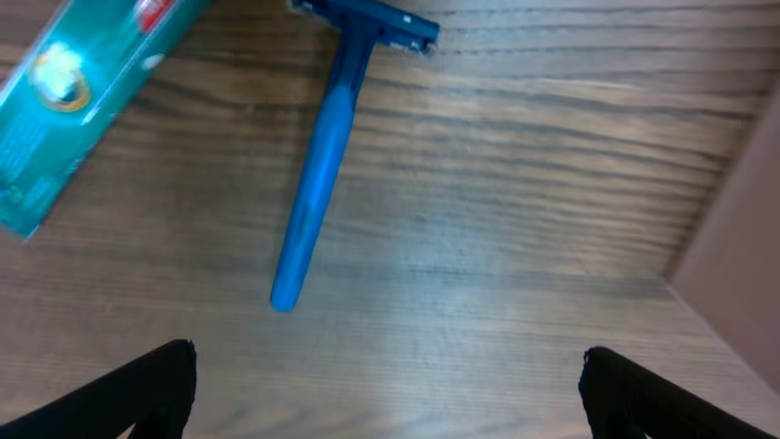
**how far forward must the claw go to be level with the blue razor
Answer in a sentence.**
Along the gripper's pointing direction, the blue razor lies ahead of the fingertips by 1.9 inches.

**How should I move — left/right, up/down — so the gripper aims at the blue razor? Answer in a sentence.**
To center the blue razor on the tool axis, the gripper moves 0.2 inches to the left and 2.9 inches up.

